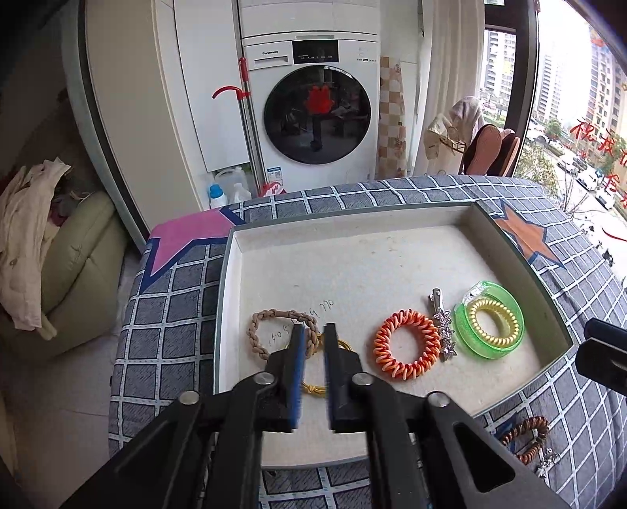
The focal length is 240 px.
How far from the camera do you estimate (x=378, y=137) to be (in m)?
1.16

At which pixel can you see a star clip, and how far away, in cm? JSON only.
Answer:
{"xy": [445, 327], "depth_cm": 16.9}

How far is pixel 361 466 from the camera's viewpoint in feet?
0.37

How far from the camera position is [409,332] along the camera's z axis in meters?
0.17

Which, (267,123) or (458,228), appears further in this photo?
(267,123)

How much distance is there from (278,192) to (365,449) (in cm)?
106.7

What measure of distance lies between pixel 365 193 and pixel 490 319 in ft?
0.73

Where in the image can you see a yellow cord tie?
(313, 390)

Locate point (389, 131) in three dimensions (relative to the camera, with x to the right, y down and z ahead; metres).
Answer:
(0.405, -0.664, 1.145)

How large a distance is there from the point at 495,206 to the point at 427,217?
16.8 cm

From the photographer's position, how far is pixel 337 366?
0.275 feet

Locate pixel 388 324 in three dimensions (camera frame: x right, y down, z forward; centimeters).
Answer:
(5.6, 5.2, 17.3)

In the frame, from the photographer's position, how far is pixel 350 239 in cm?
25.8

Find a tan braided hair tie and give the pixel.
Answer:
(259,328)

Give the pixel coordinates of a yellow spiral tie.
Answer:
[497,321]

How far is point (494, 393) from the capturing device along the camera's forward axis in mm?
129

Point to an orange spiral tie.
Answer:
(408, 344)

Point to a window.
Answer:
(582,117)

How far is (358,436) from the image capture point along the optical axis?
0.414 feet

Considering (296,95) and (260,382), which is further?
(296,95)

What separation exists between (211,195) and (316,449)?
1.07m

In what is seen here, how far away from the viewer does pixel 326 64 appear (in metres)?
0.81

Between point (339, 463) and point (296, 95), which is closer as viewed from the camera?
point (339, 463)
